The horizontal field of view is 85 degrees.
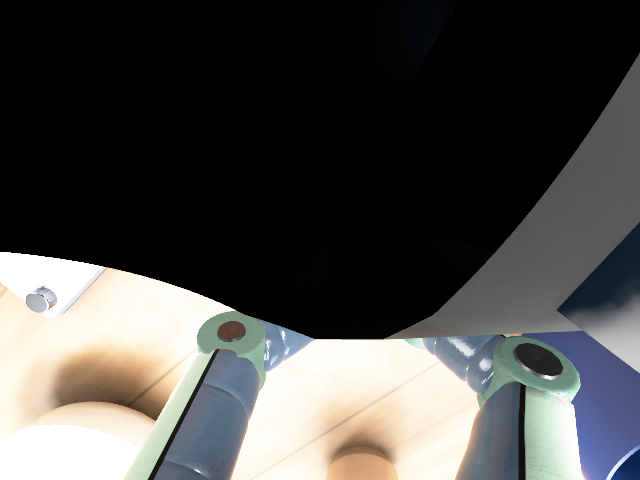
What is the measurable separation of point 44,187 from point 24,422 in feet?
1.363

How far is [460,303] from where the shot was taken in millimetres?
20

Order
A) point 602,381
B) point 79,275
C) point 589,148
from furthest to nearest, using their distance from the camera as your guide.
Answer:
point 79,275 → point 602,381 → point 589,148

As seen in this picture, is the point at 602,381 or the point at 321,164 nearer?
the point at 321,164

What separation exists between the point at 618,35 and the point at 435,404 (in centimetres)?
30.3

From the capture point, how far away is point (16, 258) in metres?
0.229

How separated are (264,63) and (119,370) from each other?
31.8cm

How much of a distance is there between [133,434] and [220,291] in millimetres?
298

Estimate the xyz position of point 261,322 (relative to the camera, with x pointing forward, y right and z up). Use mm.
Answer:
(63, -11, -15)

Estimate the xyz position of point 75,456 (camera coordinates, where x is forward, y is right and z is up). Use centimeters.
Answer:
(30.9, -21.5, -19.0)

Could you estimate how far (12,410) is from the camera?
307mm

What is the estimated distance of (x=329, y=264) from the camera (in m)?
0.030

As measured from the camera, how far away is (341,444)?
12.03 inches

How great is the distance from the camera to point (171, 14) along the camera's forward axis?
0.100ft

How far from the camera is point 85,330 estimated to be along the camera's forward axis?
0.889ft

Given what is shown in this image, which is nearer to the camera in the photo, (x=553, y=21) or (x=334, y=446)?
(x=553, y=21)

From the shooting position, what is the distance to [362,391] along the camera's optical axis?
0.926ft

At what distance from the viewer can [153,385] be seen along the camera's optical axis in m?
0.289

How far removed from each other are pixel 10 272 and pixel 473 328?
30.3cm

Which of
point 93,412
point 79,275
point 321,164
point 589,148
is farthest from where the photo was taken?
point 93,412

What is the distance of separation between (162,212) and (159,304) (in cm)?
26.3

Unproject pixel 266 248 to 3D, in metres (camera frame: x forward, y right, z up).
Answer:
(0.027, -0.004, -0.001)

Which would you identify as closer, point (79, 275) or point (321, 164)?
point (321, 164)
